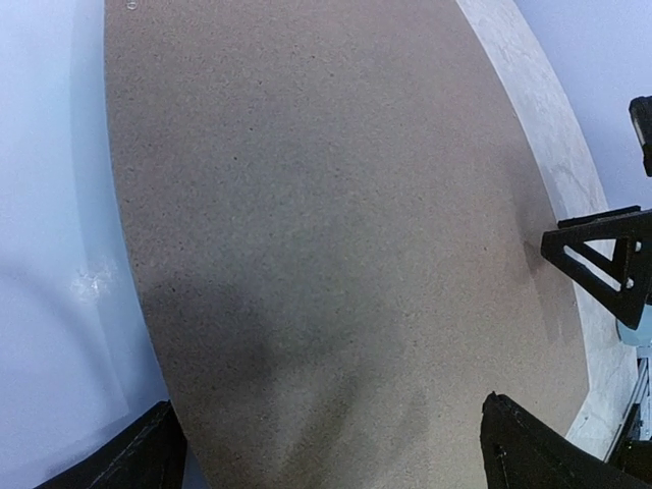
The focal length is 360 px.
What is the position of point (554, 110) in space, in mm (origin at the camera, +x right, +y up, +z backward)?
(269, 159, -346)

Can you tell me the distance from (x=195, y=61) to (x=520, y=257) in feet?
0.73

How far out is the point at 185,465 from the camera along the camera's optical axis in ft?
0.31

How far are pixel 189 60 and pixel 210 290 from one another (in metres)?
0.09

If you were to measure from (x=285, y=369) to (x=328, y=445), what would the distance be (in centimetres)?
3.6

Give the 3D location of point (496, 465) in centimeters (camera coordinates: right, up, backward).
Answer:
(5.0, -6.4, -8.4)

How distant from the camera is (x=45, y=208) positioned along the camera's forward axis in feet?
0.31

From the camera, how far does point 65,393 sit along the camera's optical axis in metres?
0.09

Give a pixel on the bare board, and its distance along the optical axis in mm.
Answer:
(326, 204), 146 mm

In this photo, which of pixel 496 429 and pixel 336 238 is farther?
pixel 336 238

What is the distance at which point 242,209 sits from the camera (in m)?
0.13

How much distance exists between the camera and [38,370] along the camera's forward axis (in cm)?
8.4

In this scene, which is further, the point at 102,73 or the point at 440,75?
the point at 440,75

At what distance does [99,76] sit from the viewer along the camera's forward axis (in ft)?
0.37

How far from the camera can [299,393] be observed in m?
0.12

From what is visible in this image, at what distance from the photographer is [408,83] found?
7.78 inches

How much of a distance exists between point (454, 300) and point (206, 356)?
12.5 centimetres

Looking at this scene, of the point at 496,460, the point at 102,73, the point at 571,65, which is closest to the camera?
the point at 496,460
